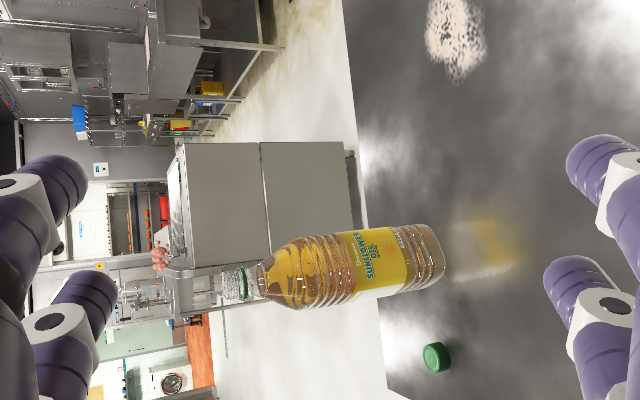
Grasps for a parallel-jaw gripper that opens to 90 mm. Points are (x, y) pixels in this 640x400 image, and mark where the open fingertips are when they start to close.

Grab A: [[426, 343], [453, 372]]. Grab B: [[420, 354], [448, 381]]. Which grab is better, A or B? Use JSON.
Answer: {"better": "A", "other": "slips"}

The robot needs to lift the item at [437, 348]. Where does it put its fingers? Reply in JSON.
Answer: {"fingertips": [[432, 334], [447, 379]]}

